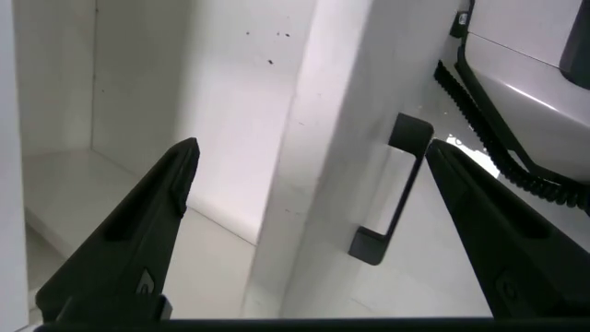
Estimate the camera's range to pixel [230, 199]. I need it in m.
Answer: 0.361 m
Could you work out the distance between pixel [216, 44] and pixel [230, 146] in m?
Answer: 0.110 m
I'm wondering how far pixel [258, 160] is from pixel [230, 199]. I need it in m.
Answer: 0.065 m
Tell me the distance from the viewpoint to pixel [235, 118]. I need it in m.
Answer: 0.333 m
